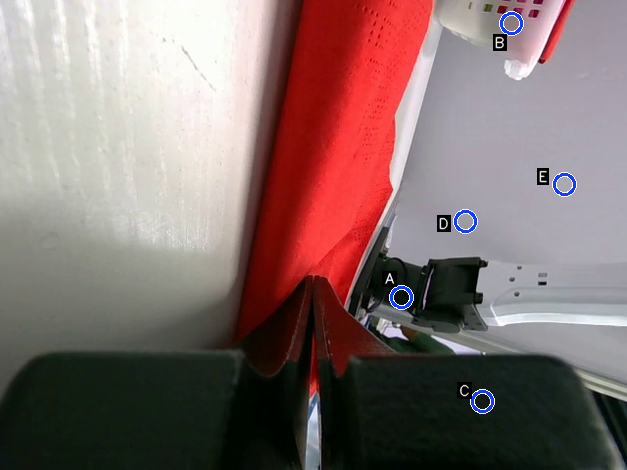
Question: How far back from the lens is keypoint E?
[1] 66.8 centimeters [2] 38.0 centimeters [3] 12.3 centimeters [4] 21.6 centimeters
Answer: 1

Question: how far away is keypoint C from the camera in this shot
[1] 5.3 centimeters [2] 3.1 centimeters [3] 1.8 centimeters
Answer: 2

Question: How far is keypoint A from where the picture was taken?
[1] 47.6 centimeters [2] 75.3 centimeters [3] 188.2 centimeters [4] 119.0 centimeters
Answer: 1

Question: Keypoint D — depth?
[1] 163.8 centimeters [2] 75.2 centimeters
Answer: 2

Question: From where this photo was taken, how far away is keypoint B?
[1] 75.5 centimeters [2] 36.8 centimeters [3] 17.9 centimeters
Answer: 2

